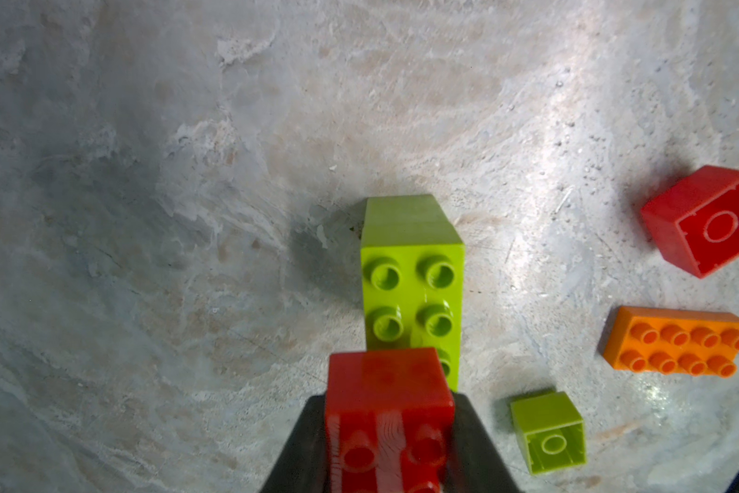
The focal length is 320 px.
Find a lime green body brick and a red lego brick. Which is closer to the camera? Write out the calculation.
Lime green body brick: at (411, 247), depth ≈ 9.7 cm
Red lego brick: at (706, 220), depth ≈ 13.2 cm
Comparison: 9.7 < 13.2
Closer to the camera: lime green body brick
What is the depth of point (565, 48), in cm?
12.9
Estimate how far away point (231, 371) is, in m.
0.180
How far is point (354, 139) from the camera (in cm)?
13.9
